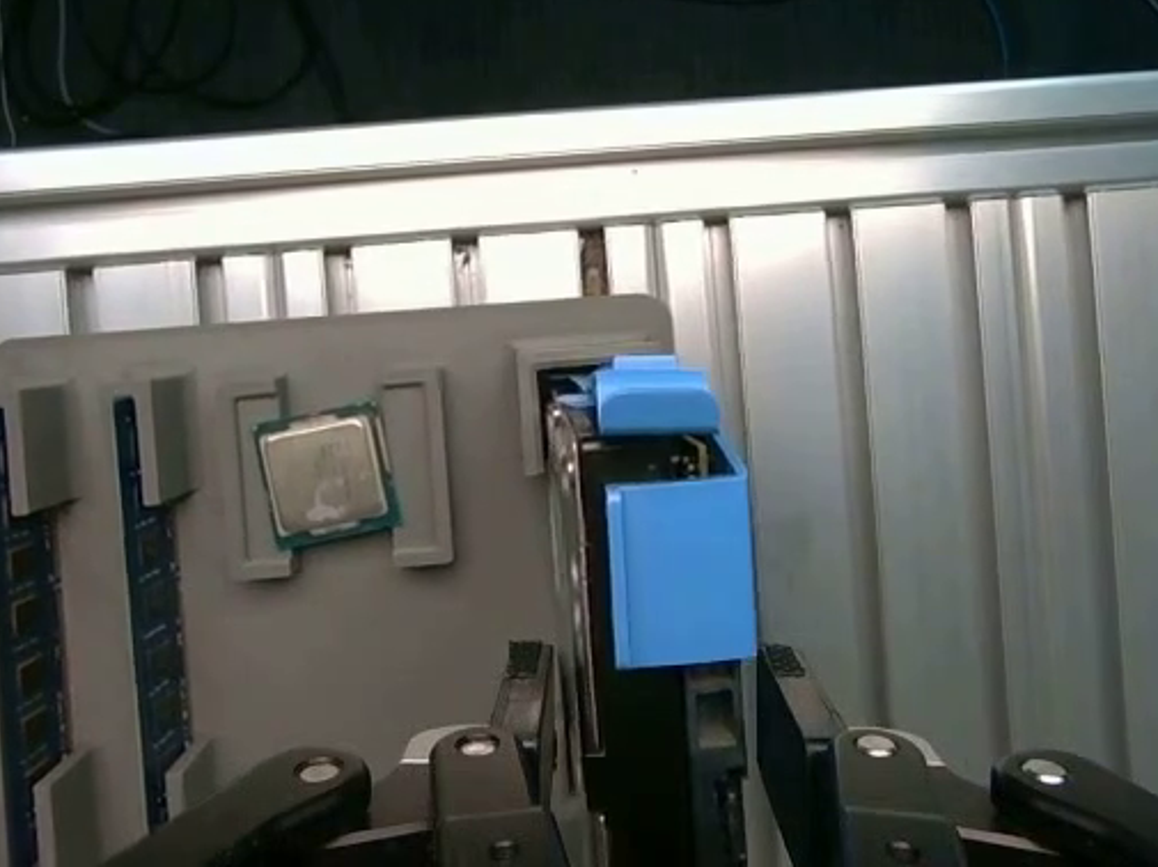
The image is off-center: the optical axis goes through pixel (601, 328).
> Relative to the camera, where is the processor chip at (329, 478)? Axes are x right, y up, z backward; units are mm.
(-79, -43, -263)
